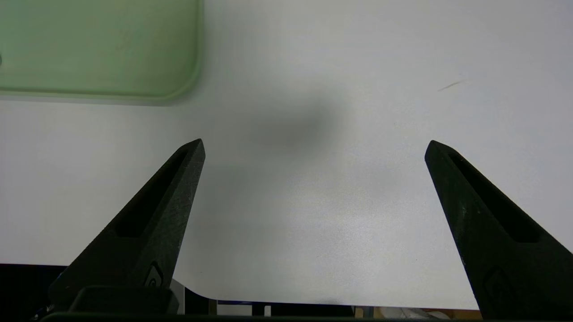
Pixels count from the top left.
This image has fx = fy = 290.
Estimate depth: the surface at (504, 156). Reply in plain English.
The distance from the camera to the surface at (504, 156) is 23.5 cm.

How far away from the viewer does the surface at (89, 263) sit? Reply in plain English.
From the viewpoint of this photo, the surface at (89, 263) is 6.7 cm away.

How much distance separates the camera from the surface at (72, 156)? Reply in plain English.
From where the picture was taken, the surface at (72, 156) is about 24.1 cm away.

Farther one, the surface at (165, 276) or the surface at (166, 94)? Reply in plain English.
Given the surface at (165, 276) and the surface at (166, 94), the farther one from the lens is the surface at (166, 94).

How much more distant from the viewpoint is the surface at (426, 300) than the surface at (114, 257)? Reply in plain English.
The extra depth of the surface at (426, 300) over the surface at (114, 257) is 17.9 cm.

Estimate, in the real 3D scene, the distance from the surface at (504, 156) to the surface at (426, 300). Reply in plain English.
Straight-line distance, the surface at (504, 156) to the surface at (426, 300): 13.7 cm.

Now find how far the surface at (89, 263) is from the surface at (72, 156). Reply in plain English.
The straight-line distance between the surface at (72, 156) and the surface at (89, 263) is 22.2 cm.

